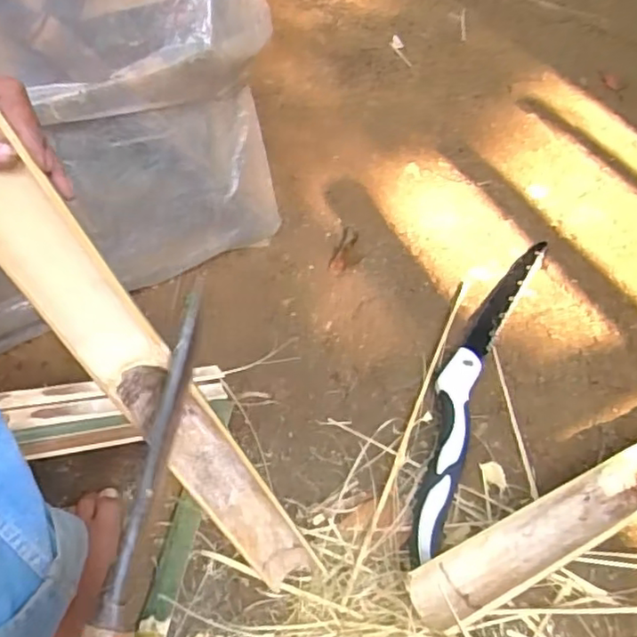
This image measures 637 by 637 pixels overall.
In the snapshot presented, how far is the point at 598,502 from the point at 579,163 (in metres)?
0.693

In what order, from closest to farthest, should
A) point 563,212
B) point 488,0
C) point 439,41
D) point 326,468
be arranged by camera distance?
point 326,468, point 563,212, point 439,41, point 488,0

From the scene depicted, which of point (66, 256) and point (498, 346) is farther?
point (498, 346)

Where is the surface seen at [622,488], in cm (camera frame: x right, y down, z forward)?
(33.1, 18.6, 68.4)

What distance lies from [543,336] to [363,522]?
373mm

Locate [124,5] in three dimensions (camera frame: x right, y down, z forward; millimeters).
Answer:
(-224, -361, 725)

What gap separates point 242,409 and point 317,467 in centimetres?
12.0

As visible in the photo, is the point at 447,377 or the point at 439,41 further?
the point at 439,41

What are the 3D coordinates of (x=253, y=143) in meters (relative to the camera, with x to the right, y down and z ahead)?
(-0.090, -0.242, 0.868)

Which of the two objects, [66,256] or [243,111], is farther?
[243,111]

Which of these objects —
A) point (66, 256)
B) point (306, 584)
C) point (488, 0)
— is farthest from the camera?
point (488, 0)

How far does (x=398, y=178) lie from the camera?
43.96 inches

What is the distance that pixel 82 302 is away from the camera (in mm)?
425

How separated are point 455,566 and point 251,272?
51.5 centimetres

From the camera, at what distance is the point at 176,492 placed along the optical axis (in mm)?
699

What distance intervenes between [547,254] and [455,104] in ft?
1.517

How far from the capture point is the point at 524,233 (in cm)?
101.3

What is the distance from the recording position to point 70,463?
71.6cm

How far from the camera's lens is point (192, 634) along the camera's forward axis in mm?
608

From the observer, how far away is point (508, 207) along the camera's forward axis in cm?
105.6

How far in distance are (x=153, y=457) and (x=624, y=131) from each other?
45.79 inches

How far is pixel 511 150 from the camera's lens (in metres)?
1.161

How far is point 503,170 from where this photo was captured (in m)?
1.128
